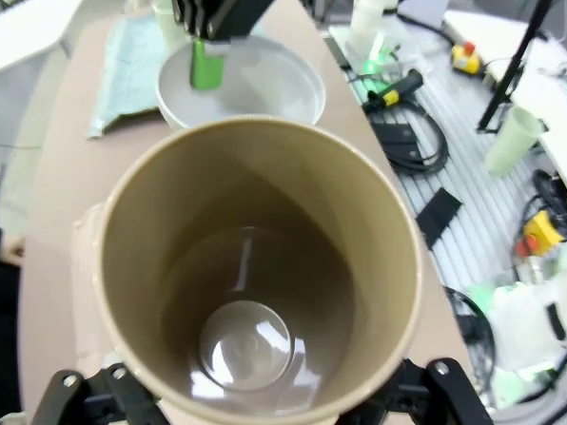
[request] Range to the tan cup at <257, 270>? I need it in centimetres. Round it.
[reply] 16
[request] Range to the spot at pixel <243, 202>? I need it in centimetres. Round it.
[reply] 14
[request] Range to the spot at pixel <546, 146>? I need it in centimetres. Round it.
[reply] 69
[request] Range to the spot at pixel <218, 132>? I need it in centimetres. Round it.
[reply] 11
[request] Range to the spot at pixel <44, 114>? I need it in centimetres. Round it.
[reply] 187
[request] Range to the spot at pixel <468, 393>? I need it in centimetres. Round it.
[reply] 8
